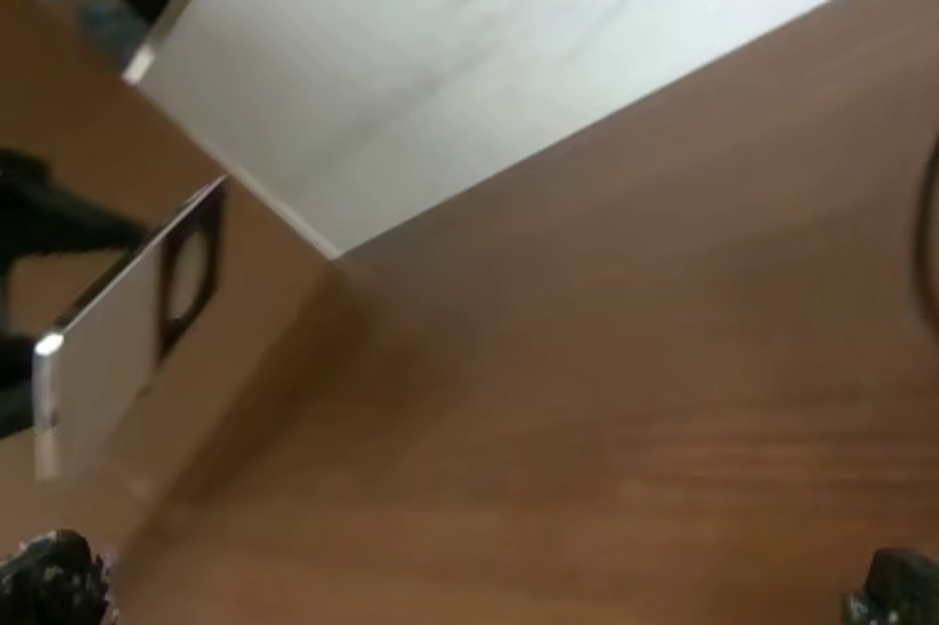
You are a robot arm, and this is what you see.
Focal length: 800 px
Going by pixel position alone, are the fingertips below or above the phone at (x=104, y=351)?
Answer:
below
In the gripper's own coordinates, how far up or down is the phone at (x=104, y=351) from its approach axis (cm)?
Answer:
down: 7.5
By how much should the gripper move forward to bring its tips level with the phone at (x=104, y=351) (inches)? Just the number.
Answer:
7.4
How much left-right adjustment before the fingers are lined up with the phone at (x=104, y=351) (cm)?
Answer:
left: 14.4
